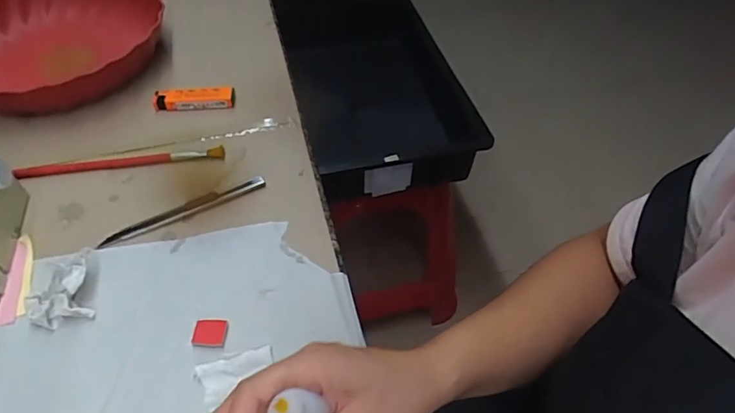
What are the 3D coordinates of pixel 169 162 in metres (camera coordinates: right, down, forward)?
(-0.183, -0.041, 0.461)

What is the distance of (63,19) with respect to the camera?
2.014 feet

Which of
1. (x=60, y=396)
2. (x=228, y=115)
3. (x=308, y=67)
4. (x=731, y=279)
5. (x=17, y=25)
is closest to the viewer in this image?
(x=731, y=279)

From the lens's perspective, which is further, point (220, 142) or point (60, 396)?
point (220, 142)

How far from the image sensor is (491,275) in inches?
48.93

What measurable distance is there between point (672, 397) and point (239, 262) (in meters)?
0.290

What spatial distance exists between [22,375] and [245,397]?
0.629 feet

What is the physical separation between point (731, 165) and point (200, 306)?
0.339m

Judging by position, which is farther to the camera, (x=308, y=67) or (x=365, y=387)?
(x=308, y=67)

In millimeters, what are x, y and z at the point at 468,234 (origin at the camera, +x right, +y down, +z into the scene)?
(234, 65, 1166)

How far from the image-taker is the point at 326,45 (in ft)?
3.184

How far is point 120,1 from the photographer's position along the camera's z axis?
590mm

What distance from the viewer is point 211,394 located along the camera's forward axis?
32.0cm

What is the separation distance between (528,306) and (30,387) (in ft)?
1.108

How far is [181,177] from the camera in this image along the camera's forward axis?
17.89 inches

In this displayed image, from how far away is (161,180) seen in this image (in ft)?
1.484

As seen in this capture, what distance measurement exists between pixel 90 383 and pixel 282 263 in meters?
0.151

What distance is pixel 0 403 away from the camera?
32.2cm

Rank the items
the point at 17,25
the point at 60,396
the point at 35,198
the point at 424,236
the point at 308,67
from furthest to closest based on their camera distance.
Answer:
the point at 424,236 → the point at 308,67 → the point at 17,25 → the point at 35,198 → the point at 60,396

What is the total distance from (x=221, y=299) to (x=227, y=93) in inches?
9.36

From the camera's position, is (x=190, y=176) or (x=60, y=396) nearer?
(x=60, y=396)

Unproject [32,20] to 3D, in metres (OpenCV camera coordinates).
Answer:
(-0.416, -0.231, 0.617)

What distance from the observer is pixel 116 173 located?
454mm
